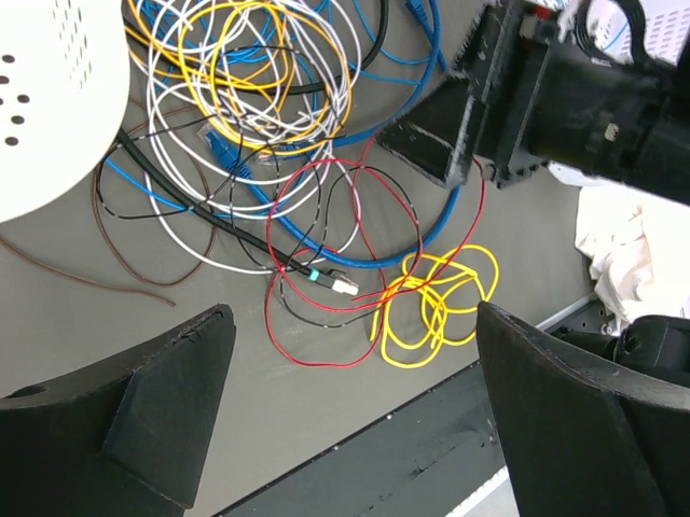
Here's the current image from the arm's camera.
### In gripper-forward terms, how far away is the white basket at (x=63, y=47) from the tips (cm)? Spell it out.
Fifteen centimetres

